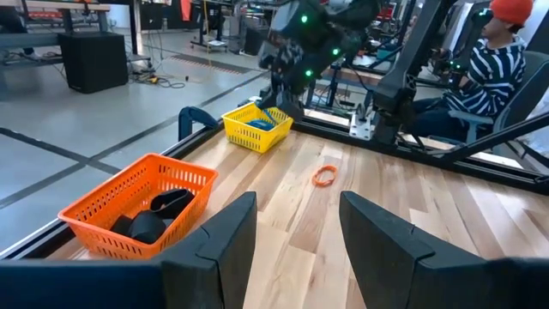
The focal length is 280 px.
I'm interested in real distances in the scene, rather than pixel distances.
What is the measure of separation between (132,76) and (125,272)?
4.225 m

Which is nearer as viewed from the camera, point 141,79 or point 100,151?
point 100,151

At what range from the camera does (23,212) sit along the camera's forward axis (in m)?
1.443

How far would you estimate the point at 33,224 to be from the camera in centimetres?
138.5

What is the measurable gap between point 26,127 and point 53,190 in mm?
993

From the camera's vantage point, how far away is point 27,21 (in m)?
2.784

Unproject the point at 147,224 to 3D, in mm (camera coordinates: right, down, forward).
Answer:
(-126, 66, 271)

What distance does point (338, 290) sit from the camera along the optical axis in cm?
31.4

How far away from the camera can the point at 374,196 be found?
49.4 centimetres

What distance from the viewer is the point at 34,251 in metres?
0.282

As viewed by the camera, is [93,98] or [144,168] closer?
[144,168]

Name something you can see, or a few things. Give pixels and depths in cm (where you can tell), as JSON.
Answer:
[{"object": "orange band", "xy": [325, 175]}, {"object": "wooden table", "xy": [412, 197], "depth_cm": 50.5}, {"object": "orange basket", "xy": [104, 206], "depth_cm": 32.7}]

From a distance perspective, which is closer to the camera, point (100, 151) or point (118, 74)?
point (100, 151)

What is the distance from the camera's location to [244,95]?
12.141 feet

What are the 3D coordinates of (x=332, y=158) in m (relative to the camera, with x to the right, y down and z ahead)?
(0.121, 0.003, 0.599)

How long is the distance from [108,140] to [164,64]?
261.6cm

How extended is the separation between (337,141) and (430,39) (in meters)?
0.285

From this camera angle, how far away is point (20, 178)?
1.675 meters
